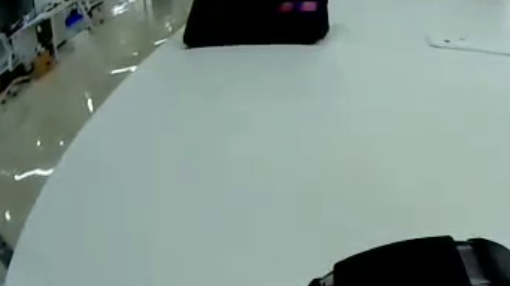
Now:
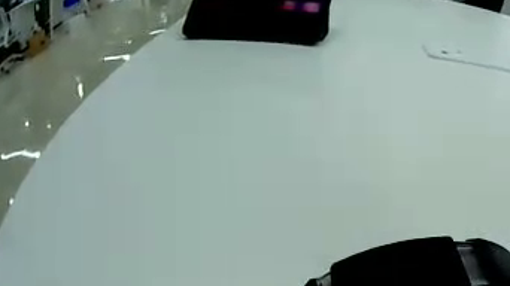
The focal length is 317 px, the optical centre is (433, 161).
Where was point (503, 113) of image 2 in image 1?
[509, 99]
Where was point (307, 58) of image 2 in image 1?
[309, 58]
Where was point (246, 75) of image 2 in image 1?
[248, 78]
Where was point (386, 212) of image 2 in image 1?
[391, 206]
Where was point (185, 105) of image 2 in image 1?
[189, 113]
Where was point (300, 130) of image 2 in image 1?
[303, 129]
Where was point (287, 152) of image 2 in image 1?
[290, 153]
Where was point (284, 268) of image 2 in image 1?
[290, 269]
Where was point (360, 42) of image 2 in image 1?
[361, 37]
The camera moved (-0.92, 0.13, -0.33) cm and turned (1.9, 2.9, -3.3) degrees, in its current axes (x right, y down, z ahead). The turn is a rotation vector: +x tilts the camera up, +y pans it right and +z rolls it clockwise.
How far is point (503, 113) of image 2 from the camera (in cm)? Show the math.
Match in image 1: (509, 99)
Lens distortion: small
With the camera's turn undone = (509, 99) rotated by (-1.9, -2.9, 3.3) degrees = (495, 114)
Shift in x = 495 - 503 = -8 px, too small to triangulate
Estimated depth ≈ 38.1 cm
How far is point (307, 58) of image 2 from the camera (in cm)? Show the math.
Match in image 1: (309, 58)
Lens distortion: too large to triangulate
Estimated depth ≈ 37.0 cm
